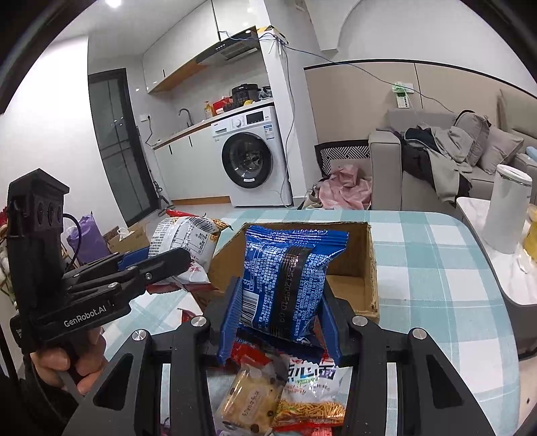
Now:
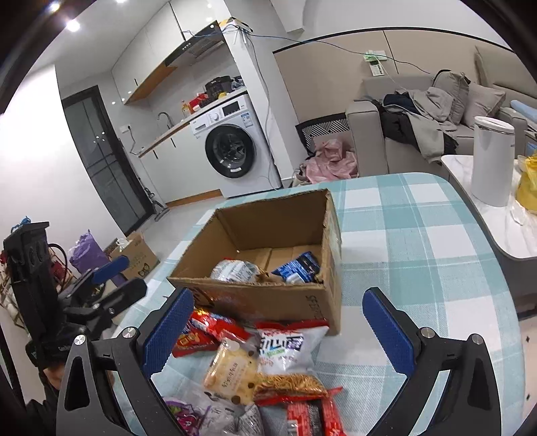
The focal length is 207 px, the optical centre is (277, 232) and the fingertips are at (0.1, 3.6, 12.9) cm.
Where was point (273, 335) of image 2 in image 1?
[303, 363]
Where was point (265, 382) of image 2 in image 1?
[294, 409]
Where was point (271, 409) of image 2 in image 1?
[287, 434]
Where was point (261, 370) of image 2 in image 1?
[287, 398]
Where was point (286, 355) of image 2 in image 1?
[319, 384]
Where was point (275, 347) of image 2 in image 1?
[306, 375]
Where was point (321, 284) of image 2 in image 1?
[375, 312]
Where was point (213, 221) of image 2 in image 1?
[240, 234]
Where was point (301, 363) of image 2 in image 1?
[333, 391]
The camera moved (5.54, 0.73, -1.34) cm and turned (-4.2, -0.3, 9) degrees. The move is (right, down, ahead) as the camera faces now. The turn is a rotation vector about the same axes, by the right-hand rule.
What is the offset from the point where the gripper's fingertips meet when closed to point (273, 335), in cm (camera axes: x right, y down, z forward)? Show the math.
Same point in image 1: (303, 363)
Lens distortion: too large to triangulate
Depth by eye ≈ 20.8 cm
Right of the camera ≈ -0.5 cm
Down from the camera ≈ 11.5 cm
From the fingertips = (right, down, depth) - fingertips = (-0.5, 11.5, 20.8) - (0.1, 3.6, 12.9) = (-0.6, 7.9, 7.9) cm
Is that point where the fingertips would close? no
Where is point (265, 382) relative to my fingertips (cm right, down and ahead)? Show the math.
Same point in image 1: (294, 409)
Lens distortion: too large to triangulate
Depth by eye ≈ 17.1 cm
Right of the camera ≈ -1.2 cm
Down from the camera ≈ 15.4 cm
From the fingertips = (right, down, depth) - fingertips = (-1.2, 15.4, 17.1) - (0.1, 3.6, 12.9) = (-1.3, 11.8, 4.2) cm
Is that point where the fingertips would close? no
